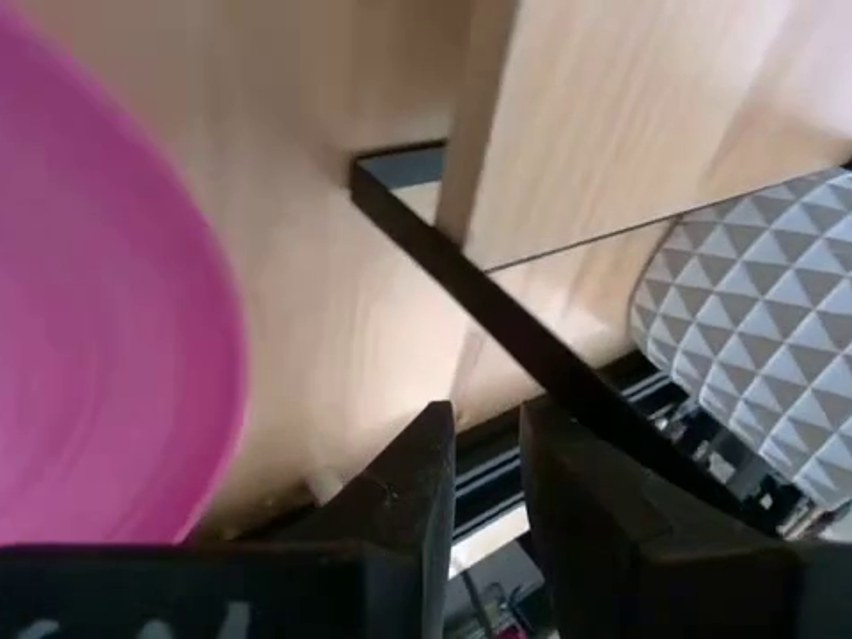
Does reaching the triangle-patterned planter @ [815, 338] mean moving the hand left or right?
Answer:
Right
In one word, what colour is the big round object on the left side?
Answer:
Pink
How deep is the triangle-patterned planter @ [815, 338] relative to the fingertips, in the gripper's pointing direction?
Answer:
Approximately 12.2 centimetres
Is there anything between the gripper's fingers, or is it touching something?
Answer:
Nothing is clearly gripped, though a dark bar runs just behind or against the right finger.
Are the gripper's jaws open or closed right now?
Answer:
Partly open
